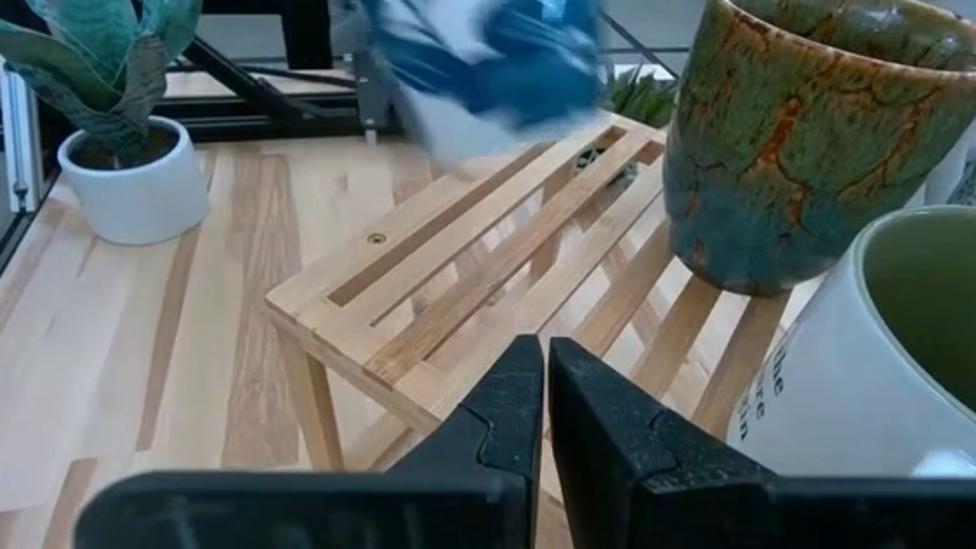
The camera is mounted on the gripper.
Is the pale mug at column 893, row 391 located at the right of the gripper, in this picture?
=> Yes
